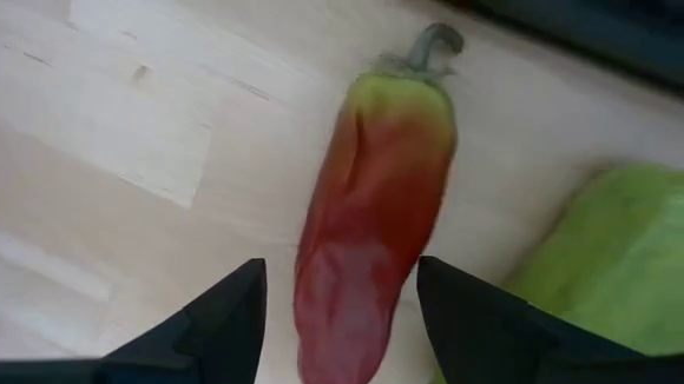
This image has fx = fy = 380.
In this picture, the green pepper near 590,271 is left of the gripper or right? Right
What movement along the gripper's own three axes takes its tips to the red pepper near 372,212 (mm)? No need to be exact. Right 8 mm / up 18 mm / forward 5 mm
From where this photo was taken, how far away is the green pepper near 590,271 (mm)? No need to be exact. 103 mm
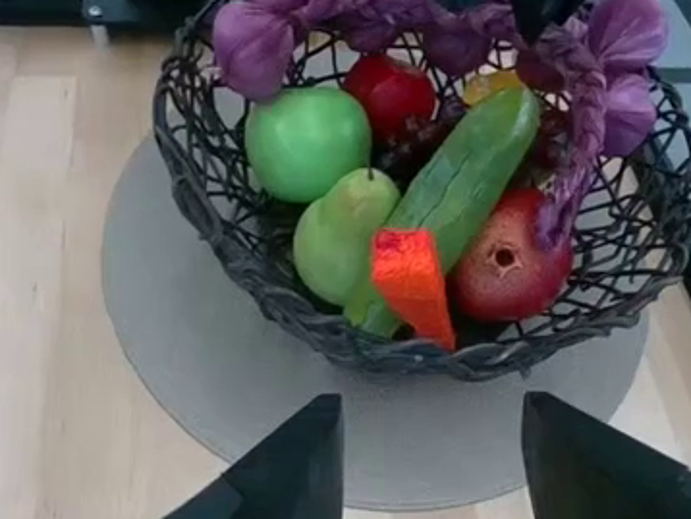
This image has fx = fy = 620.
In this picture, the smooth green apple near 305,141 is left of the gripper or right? Left
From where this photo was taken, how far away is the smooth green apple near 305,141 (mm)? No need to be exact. 362 mm
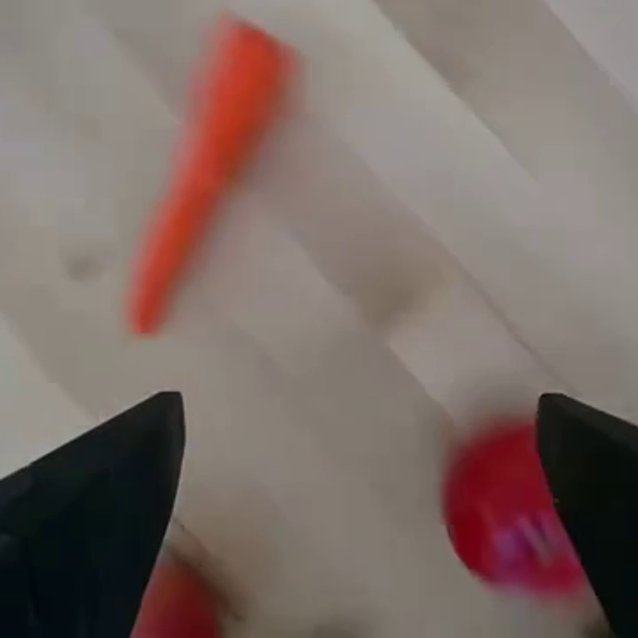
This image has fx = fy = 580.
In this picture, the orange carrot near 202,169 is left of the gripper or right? Left
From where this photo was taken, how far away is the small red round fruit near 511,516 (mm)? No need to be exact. 208 mm
